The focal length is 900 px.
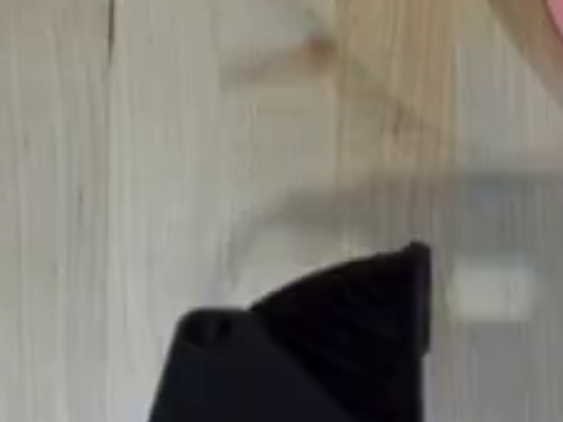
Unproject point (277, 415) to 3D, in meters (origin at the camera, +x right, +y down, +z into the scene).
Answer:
(0.000, 0.027, 0.119)

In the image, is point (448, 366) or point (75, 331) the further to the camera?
point (75, 331)

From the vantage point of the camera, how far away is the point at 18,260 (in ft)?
1.234

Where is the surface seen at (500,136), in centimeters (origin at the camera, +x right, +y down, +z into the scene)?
(8.2, -2.8, 33.1)

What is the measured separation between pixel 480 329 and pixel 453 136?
7.3 cm

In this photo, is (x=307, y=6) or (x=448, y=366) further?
(x=307, y=6)

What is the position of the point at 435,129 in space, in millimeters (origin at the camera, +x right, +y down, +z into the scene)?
(59, -31, 338)

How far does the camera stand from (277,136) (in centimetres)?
35.3

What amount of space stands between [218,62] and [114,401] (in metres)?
0.137

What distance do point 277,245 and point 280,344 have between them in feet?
0.707

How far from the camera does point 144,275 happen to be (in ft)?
1.189

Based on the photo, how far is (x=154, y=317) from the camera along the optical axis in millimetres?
360

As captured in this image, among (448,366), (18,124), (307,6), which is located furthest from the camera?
(18,124)

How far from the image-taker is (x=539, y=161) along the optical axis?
0.327 meters

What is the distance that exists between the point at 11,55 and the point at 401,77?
0.158m

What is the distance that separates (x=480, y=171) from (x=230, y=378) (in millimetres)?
223

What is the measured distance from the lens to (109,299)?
36.5cm

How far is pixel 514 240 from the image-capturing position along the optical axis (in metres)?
0.327

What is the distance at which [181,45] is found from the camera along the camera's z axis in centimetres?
36.6

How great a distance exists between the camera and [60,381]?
36.7 cm

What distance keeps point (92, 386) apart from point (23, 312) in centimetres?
4.1

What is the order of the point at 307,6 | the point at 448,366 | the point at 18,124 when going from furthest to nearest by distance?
the point at 18,124 > the point at 307,6 > the point at 448,366
